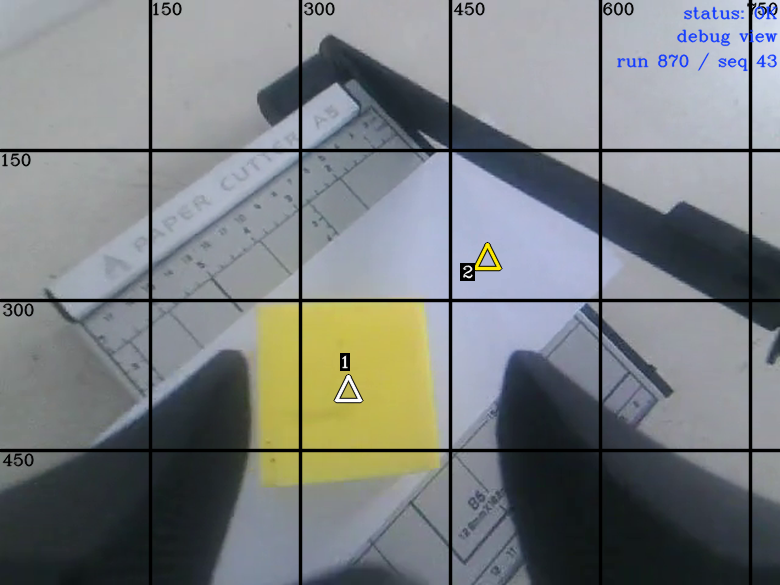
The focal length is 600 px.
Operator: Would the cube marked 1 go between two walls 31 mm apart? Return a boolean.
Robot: false
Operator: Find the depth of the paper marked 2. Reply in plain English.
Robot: About 289 mm.
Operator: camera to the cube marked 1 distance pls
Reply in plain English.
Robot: It's about 209 mm away.
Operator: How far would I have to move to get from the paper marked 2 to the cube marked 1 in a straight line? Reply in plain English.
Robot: Around 112 mm, point to point.
